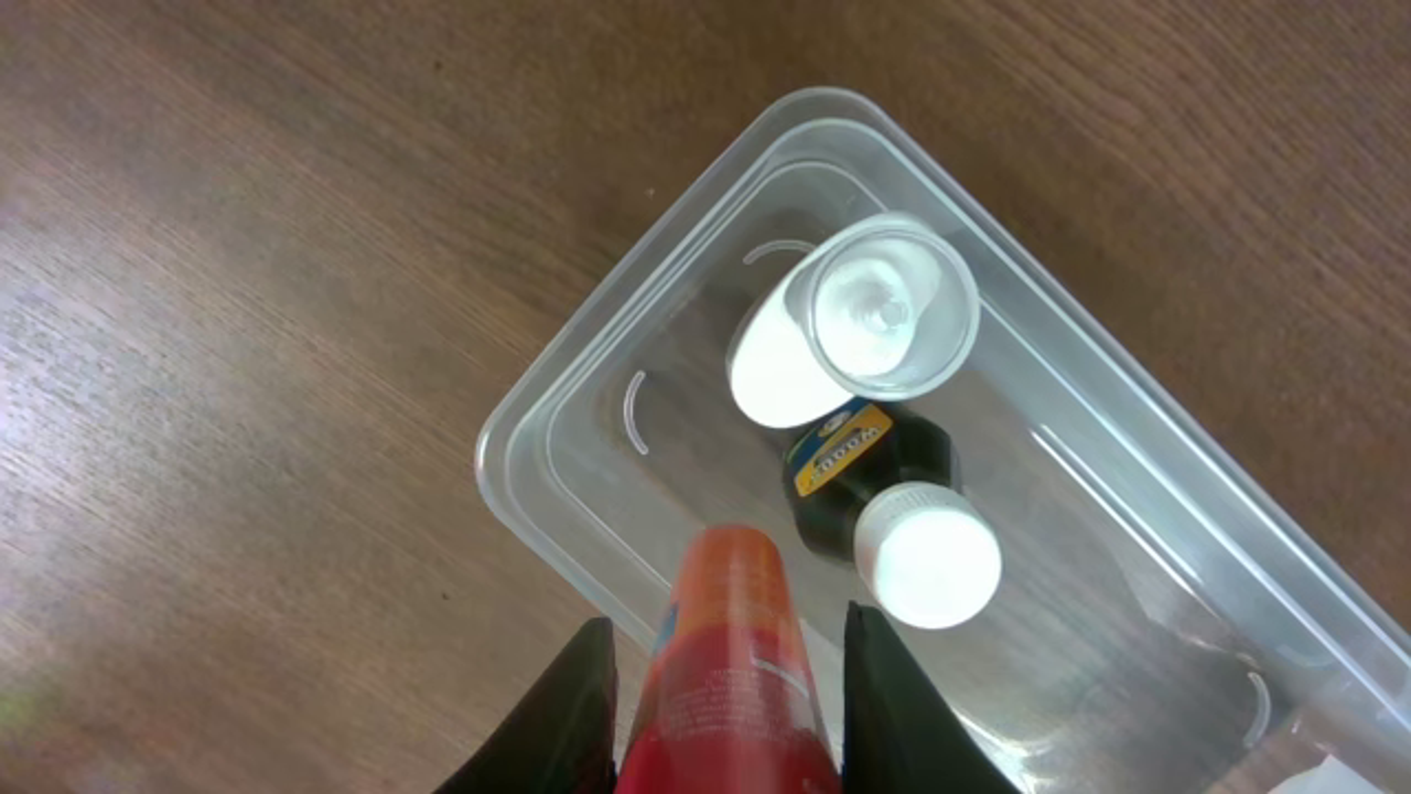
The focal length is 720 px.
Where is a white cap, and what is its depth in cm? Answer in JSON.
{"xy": [922, 541], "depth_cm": 15.7}
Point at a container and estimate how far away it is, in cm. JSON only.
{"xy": [1178, 660], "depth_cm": 28.5}
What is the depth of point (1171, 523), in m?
0.278
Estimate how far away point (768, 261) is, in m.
0.266
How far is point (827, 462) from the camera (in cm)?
21.4
